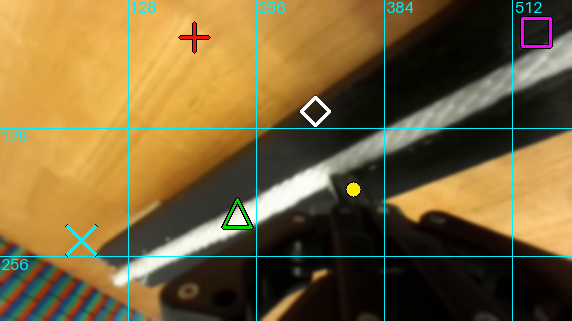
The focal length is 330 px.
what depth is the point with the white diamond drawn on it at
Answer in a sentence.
The distance between the lens and the point with the white diamond drawn on it is 15.4 centimetres.
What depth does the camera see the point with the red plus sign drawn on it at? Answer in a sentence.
The camera is separated from the point with the red plus sign drawn on it by 20.4 centimetres.
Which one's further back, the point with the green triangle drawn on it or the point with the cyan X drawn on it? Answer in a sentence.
When the point with the green triangle drawn on it and the point with the cyan X drawn on it are compared by camera distance, the farther is the point with the cyan X drawn on it.
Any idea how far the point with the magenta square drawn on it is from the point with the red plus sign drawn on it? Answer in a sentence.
Measured point to point, the point with the magenta square drawn on it and the point with the red plus sign drawn on it are 17.3 centimetres apart.
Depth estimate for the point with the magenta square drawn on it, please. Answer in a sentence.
The point with the magenta square drawn on it sits 11.0 centimetres from the camera.
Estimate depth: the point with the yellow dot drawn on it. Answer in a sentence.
The distance from the camera to the point with the yellow dot drawn on it is 14.8 centimetres.
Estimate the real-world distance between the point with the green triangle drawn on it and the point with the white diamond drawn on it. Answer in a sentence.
From the point with the green triangle drawn on it to the point with the white diamond drawn on it it is 9.7 centimetres.
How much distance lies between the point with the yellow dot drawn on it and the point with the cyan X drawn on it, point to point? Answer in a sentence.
The point with the yellow dot drawn on it and the point with the cyan X drawn on it are 44.6 centimetres apart.
